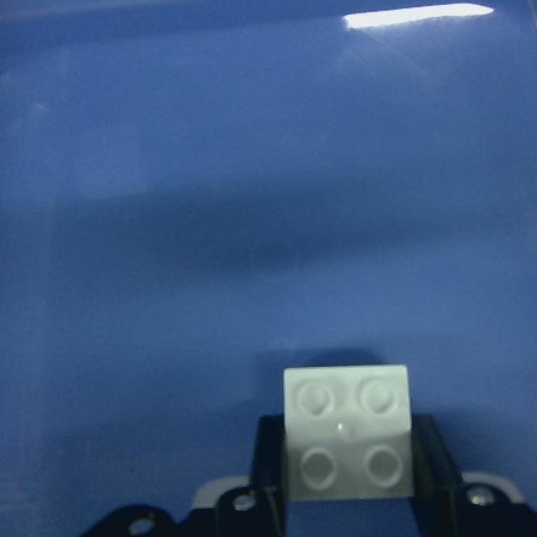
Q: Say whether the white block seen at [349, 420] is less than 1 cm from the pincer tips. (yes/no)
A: No.
